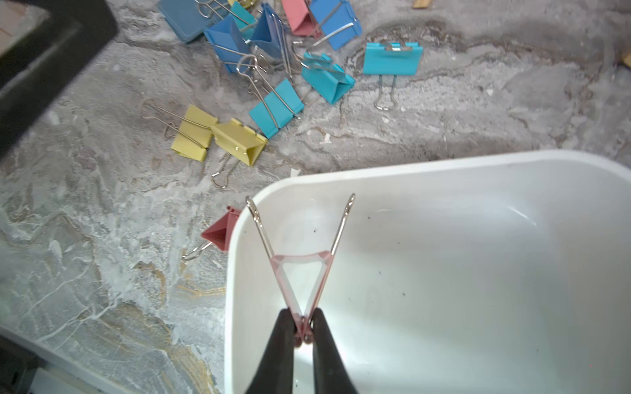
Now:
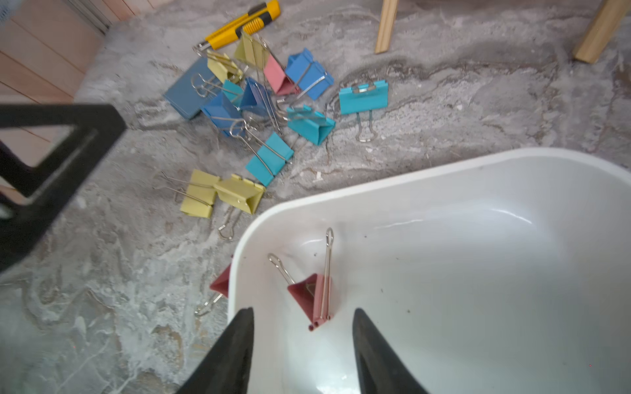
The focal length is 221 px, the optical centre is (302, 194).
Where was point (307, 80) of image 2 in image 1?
[332, 23]
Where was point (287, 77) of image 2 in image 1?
[310, 14]
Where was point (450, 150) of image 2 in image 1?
[469, 137]
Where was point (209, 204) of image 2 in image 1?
[203, 146]
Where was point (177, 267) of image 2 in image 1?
[164, 207]
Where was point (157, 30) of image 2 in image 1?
out of view
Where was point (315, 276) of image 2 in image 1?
moved
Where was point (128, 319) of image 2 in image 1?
[109, 251]
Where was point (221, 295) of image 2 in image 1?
[210, 244]
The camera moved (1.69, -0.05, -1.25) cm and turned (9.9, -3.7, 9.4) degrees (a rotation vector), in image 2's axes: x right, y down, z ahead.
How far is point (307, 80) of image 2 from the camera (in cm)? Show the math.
Same point in image 1: (332, 23)
Lens distortion: small, but non-square pixels can throw off triangulation
Estimated depth ~ 26.5 cm
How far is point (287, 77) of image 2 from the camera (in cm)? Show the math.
Same point in image 1: (310, 14)
Lens distortion: small, but non-square pixels can throw off triangulation
Estimated depth ~ 26.9 cm
